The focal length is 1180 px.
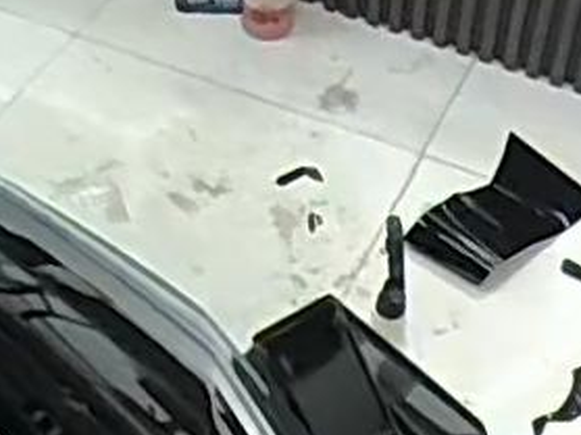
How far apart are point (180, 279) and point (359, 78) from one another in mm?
456

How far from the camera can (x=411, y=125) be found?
1766 mm

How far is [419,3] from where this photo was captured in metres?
1.849

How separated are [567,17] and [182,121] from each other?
0.608 meters

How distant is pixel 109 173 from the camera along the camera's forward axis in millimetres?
1692

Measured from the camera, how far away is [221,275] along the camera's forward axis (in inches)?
63.16

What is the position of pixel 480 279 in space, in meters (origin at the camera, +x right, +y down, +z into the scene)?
(0.255, 0.083, 1.592)

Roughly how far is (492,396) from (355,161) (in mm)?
410

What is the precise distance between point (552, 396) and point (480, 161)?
410 millimetres

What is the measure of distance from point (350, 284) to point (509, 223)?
247 millimetres

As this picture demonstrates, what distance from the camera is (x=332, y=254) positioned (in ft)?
5.374

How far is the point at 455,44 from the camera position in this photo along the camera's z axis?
6.182 feet

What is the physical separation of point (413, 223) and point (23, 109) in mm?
593

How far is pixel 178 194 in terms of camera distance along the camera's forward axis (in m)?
1.681

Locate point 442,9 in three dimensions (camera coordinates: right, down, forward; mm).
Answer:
(243, -332, 1850)

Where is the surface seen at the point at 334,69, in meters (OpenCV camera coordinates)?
(0.069, -0.232, 1.833)

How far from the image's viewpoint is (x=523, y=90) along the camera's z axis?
1.840 metres

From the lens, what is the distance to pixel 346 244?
5.388 ft
